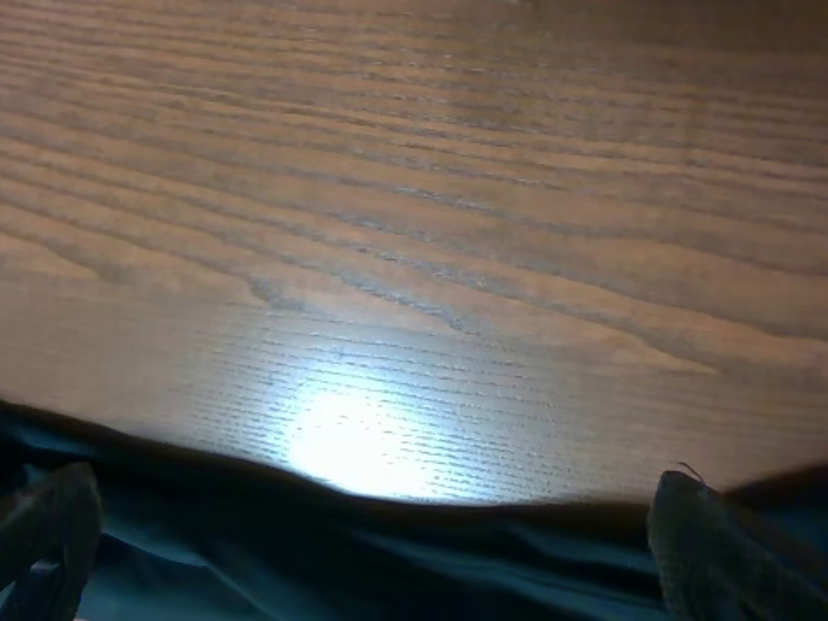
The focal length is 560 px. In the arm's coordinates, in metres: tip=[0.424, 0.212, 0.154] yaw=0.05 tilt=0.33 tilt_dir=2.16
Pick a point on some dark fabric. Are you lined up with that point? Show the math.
Dark fabric: at (235, 542)
Where the gripper would land: (438, 334)
Gap right in the picture ≈ -0.096 m
Gap up in the picture ≈ -0.107 m
Picture right, in the arm's axes = (cos(yaw), sin(yaw)) = (cos(0.05), sin(0.05)) = (0.999, 0.050)
Picture up, in the arm's axes = (-sin(yaw), cos(yaw)) = (-0.050, 0.999)
Move = gap right · picture right + gap up · picture up = -0.096 · (0.999, 0.050) + (-0.107) · (-0.050, 0.999) = (-0.091, -0.112) m
Target = tip + move = (0.424, 0.212) + (-0.091, -0.112) = (0.333, 0.100) m
Length of the move = √((-0.091)² + (-0.112)²) = 0.144 m
Lined up (within 0.02 m)? 0.144 ≥ 0.02, so no
